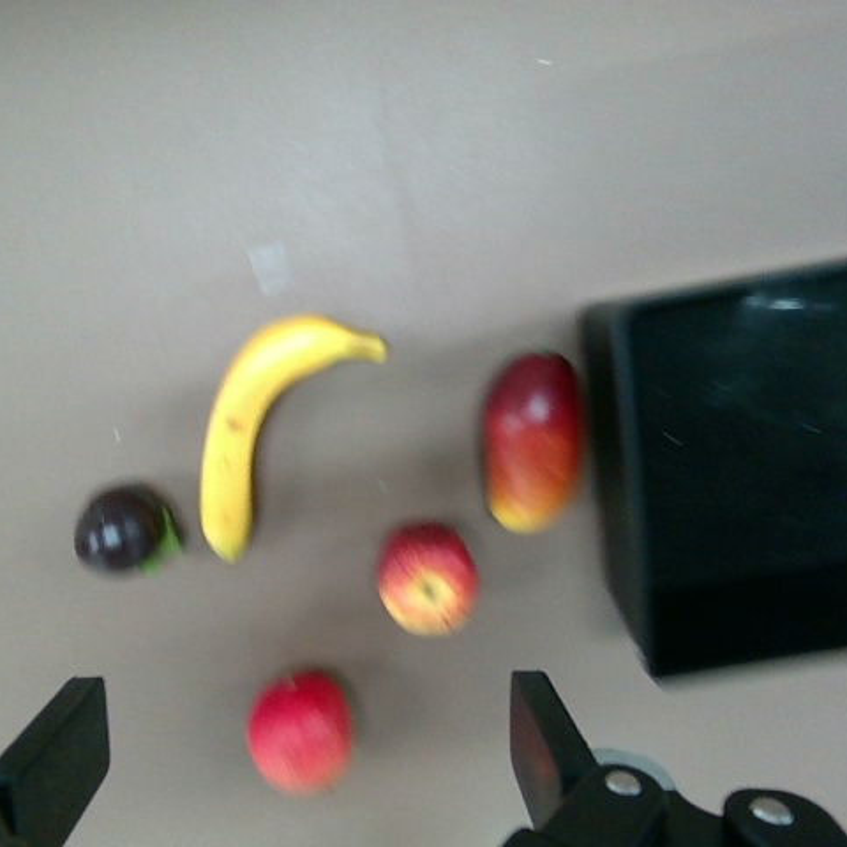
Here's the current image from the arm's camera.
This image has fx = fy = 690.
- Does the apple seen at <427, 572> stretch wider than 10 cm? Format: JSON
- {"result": false}
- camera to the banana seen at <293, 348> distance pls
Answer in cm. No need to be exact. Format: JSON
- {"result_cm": 44}
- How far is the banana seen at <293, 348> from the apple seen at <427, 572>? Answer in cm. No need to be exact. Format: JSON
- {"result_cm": 17}
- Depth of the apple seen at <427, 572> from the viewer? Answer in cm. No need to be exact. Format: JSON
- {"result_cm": 44}
